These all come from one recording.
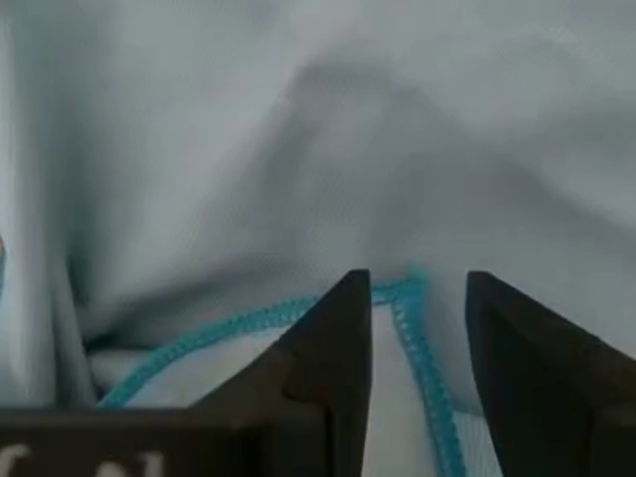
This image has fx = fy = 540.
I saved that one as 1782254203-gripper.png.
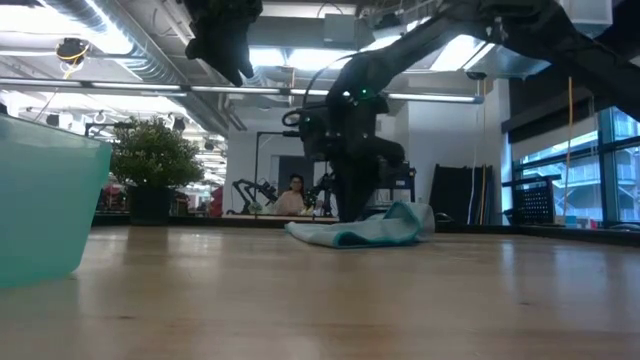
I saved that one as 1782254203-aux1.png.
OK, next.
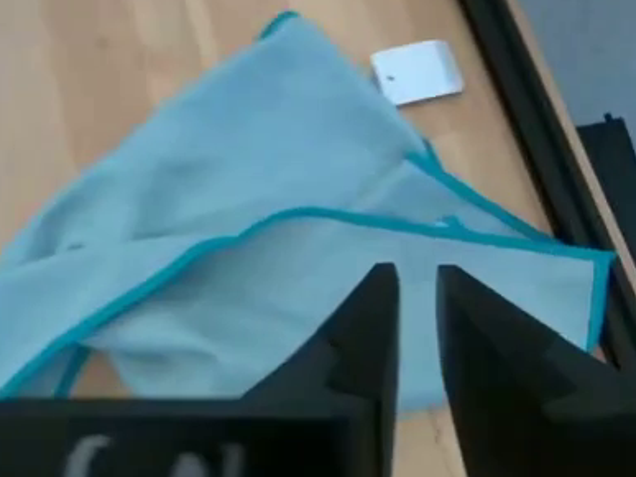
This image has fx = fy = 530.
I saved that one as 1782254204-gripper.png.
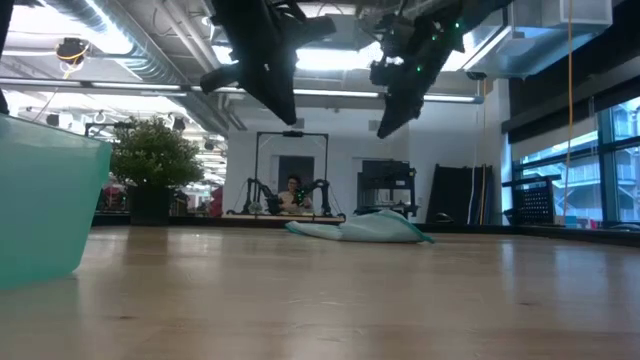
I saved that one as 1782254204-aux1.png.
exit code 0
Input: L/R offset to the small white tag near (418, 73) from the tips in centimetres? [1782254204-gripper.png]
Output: right by 2.6
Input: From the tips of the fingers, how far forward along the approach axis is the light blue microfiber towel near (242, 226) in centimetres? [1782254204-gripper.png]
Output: 17.5
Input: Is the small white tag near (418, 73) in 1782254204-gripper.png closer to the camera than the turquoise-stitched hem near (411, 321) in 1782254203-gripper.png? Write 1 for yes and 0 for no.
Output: 0
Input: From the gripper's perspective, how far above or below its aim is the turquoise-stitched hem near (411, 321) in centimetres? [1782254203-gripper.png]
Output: down by 1.7
